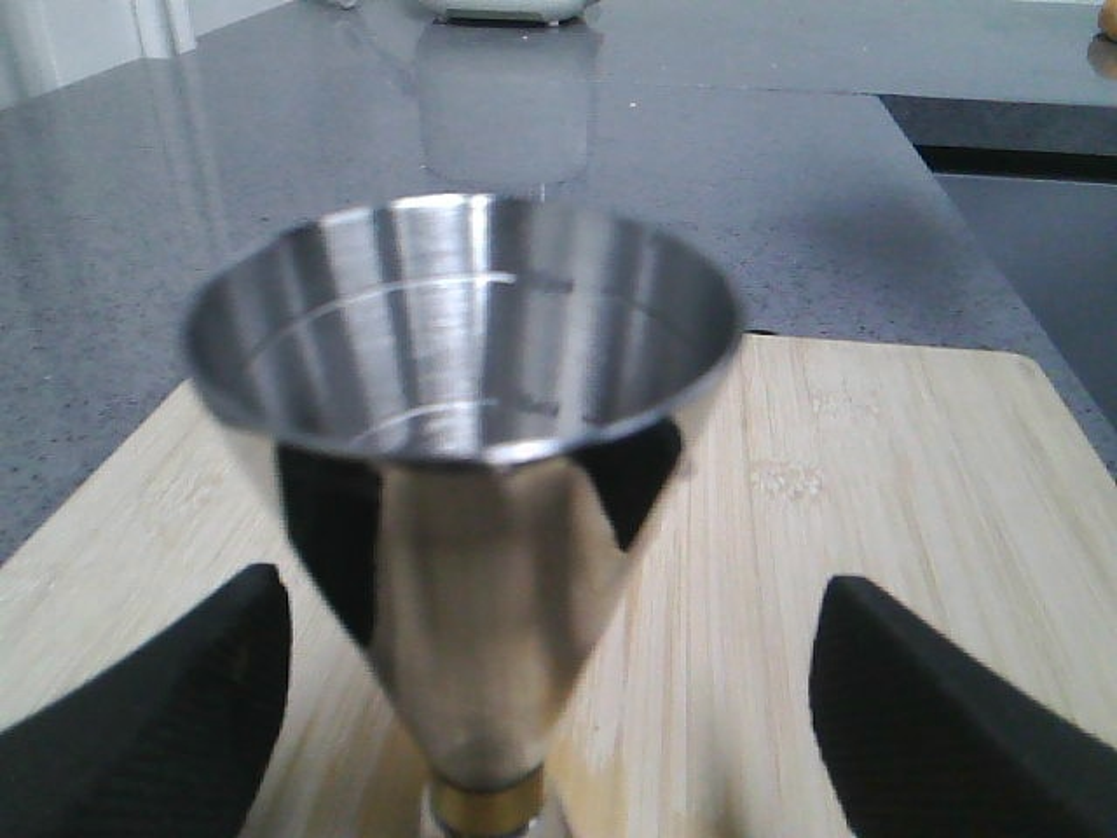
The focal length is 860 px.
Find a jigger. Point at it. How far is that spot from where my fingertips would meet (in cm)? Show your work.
Where the fingertips would meet: pixel (556, 628), depth ~ 11.6 cm
Jigger: pixel (459, 384), depth ~ 9.9 cm
Forward = object depth - fingertip depth = 9.9 - 11.6 = -1.7 cm
Right of the fingertips ~ -1.1 cm
Down from the fingertips ~ -3.3 cm
Distance = sqrt(forward**2 + right**2 + down**2) = sqrt((-1.7)**2 + (-1.1)**2 + (-3.3)**2) = 3.9 cm
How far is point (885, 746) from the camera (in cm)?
9.4
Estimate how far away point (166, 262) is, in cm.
39.4
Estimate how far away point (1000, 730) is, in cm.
7.8
